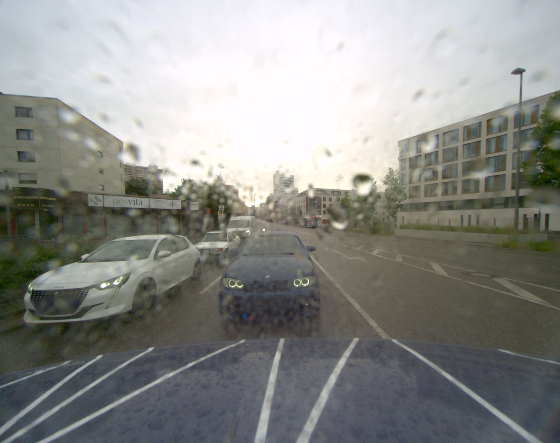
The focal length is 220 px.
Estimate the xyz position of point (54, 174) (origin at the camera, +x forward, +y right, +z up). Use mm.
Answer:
(28568, -28733, 6000)

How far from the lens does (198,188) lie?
143ft

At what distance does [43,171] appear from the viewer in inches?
1116

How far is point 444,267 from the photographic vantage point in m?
7.80

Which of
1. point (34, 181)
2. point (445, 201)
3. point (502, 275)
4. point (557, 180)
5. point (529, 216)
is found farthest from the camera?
point (445, 201)

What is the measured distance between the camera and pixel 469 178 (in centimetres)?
4008

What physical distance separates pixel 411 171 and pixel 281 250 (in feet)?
175

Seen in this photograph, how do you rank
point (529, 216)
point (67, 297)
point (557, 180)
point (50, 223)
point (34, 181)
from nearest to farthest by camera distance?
point (67, 297) < point (557, 180) < point (50, 223) < point (34, 181) < point (529, 216)

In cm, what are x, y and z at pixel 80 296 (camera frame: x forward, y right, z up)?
(333, -303, -114)

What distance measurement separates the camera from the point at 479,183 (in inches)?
1537

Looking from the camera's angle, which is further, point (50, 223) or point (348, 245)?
point (50, 223)

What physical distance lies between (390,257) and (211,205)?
38558 mm

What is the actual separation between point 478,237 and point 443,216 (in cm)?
3532

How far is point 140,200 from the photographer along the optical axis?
17.6m

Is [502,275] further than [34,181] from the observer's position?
No

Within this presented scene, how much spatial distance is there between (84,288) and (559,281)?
10952 mm

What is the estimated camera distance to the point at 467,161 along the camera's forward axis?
40.4 metres

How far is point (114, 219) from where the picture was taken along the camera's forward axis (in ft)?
57.2

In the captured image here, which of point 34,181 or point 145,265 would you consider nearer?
point 145,265

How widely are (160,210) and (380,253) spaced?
1754 centimetres

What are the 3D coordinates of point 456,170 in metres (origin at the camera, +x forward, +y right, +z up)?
(42.21, 34.25, 9.71)

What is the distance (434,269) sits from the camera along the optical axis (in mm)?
7328

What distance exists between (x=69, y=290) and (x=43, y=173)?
3716 centimetres
